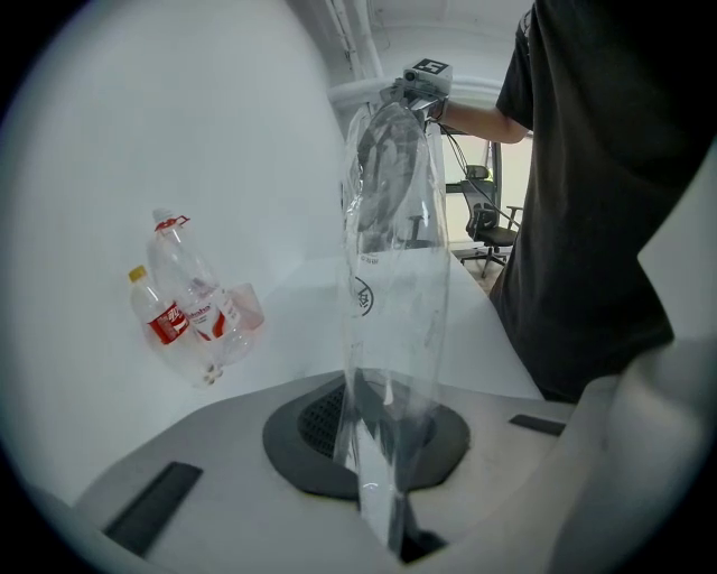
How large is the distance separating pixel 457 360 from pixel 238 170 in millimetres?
656

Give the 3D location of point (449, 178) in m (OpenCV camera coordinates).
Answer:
(1.356, -1.622, 2.114)

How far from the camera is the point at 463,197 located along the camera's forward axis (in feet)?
7.06

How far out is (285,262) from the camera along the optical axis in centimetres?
59.0

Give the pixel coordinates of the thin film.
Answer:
(392, 336)

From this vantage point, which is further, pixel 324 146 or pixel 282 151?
pixel 324 146

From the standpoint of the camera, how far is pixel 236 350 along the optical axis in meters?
0.29

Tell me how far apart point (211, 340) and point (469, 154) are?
10.668ft

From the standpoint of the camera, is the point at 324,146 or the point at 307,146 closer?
the point at 307,146

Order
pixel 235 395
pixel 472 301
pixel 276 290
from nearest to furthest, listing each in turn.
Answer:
pixel 235 395, pixel 472 301, pixel 276 290

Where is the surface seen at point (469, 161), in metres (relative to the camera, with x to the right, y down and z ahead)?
(1.649, -1.863, 1.918)

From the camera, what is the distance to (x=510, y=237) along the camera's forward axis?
145.3 cm

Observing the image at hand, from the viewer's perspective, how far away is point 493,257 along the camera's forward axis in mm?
1773

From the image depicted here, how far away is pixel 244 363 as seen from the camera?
0.932 feet

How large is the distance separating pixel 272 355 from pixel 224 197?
15.43 inches

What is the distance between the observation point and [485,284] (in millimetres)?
1639

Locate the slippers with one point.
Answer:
(390,169)

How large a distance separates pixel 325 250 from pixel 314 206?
0.26 metres

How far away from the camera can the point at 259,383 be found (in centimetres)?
24.3
